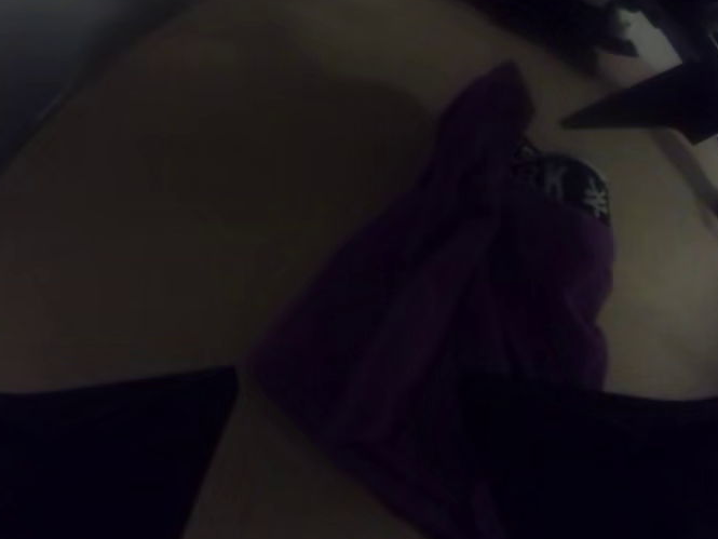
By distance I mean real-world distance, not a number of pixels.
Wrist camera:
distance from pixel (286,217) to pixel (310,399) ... 10 centimeters
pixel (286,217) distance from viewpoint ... 21 centimeters
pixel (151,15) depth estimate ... 28 centimeters
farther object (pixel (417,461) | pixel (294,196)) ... Pixel (294,196)
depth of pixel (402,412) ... 17 centimeters
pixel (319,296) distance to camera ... 19 centimeters
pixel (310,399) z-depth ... 17 centimeters
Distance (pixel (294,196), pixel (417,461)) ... 16 centimeters
